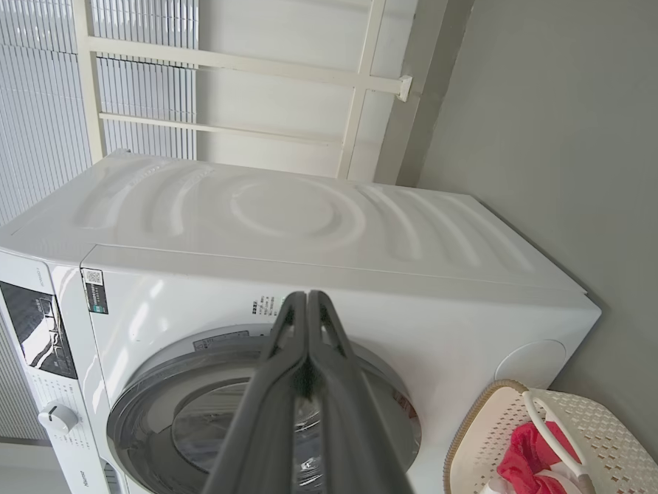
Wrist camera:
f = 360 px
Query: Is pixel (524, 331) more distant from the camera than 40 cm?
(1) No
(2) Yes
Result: 2
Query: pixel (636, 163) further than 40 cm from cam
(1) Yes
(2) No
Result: 1
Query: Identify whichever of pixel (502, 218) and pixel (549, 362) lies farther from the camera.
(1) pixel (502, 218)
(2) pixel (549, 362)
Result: 1
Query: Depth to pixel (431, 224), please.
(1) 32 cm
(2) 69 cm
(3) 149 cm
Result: 2
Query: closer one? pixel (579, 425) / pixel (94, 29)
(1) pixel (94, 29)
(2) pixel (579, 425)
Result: 2
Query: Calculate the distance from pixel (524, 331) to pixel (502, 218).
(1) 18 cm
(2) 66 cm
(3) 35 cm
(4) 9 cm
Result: 3
